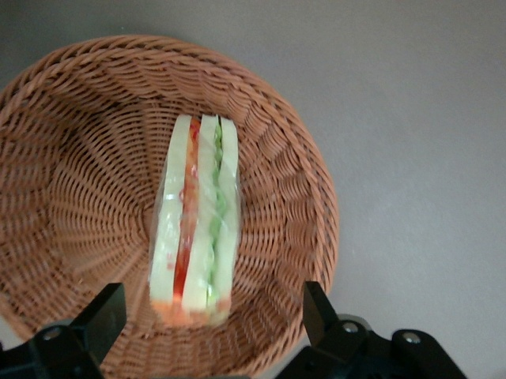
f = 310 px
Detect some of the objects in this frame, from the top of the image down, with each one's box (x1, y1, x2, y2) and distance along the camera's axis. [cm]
brown wicker basket: [0, 36, 338, 378]; 25.6 cm
wrapped sandwich: [149, 115, 240, 326]; 18.5 cm

